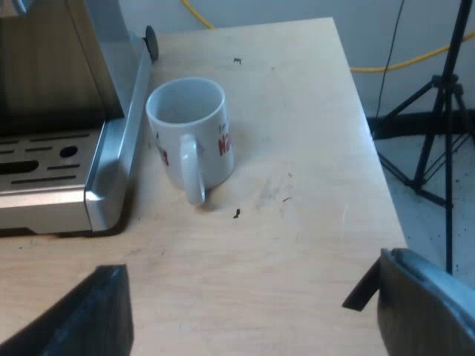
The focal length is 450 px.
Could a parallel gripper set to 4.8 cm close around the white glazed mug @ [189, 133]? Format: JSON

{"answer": false}

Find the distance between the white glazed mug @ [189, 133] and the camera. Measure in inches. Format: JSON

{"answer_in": 17.4}

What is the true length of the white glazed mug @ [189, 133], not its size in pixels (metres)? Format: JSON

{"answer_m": 0.134}

